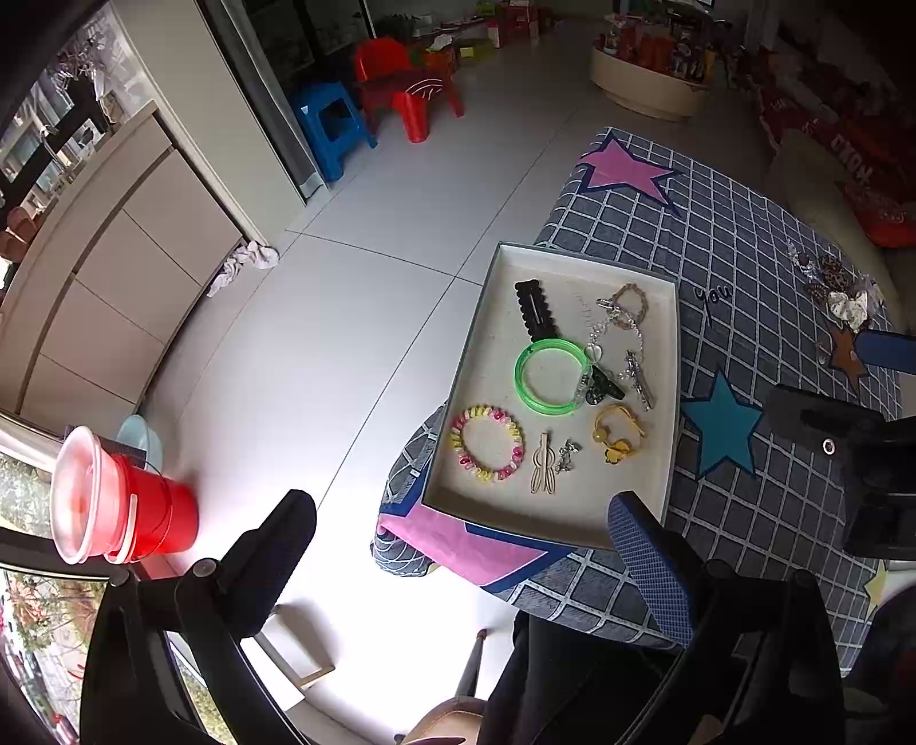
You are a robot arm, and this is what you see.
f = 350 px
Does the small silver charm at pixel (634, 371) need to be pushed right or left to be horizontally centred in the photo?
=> Left
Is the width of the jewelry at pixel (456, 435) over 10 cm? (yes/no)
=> No
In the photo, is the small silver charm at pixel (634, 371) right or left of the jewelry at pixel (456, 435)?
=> Right
